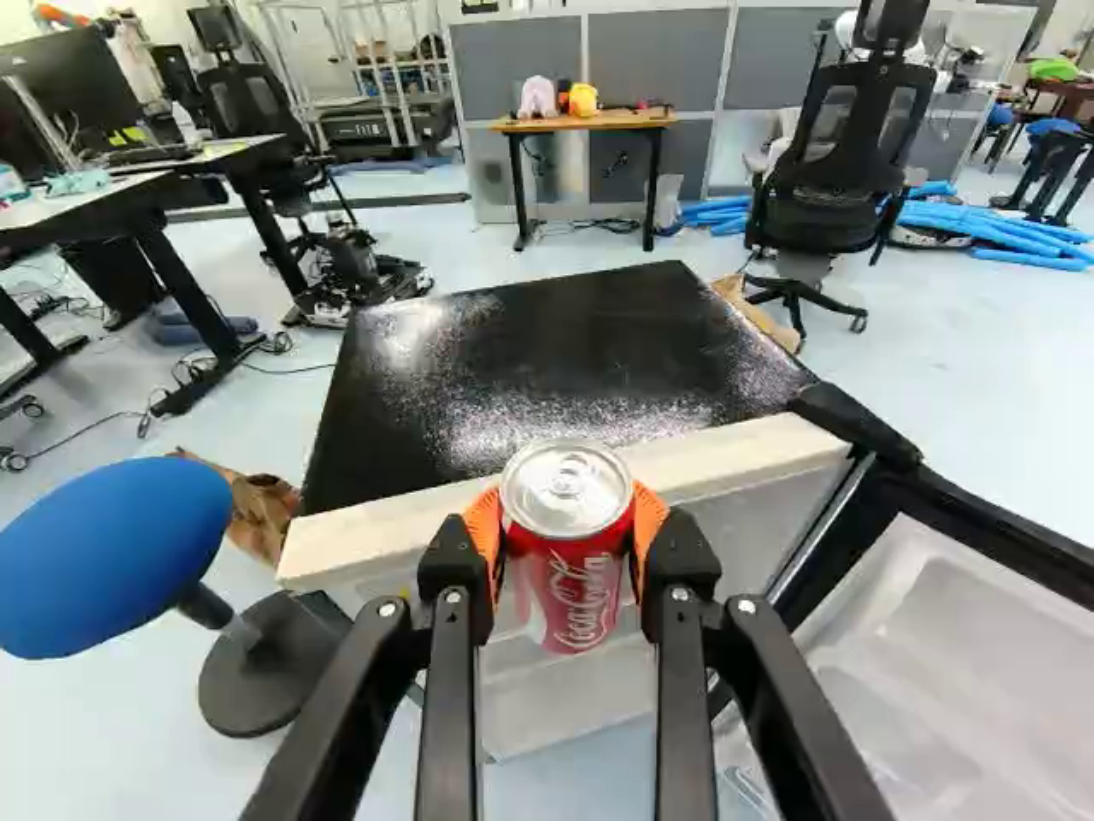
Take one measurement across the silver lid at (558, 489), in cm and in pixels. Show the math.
Physical size ~ 5.5 cm
Edge pixels: (499, 489), (631, 489)
Size in the image = 631 - 499 = 132 px
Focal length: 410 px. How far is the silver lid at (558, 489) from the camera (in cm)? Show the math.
Depth = focal length * physical size / size in the image = 410 * 5.5 / 132 = 17.1 cm
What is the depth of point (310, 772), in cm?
8.2
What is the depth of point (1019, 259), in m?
2.36
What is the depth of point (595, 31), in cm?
240.6
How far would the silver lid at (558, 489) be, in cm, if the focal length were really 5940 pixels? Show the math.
Depth = focal length * physical size / size in the image = 5940 * 5.5 / 132 = 247.5 cm
